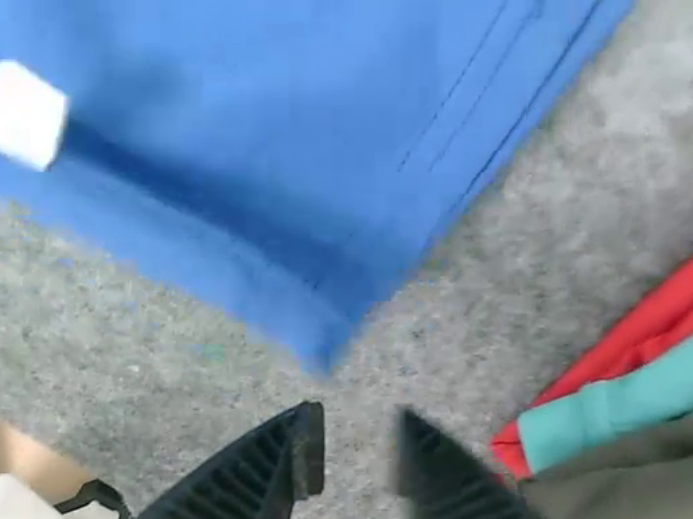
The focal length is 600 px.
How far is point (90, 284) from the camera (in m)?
0.177
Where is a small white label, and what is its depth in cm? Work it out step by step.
Location: (23, 110)
Edges: (5, 153), (38, 77)
Span in pixels = sqrt((38 - 5)^2 + (153 - 77)^2) = 83 px
True span ≈ 2.1 cm
Distance from the camera = focal length * true span / span in pixels = 600 * 2.1 / 83 = 15.2 cm
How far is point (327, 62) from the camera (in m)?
0.153
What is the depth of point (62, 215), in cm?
16.7
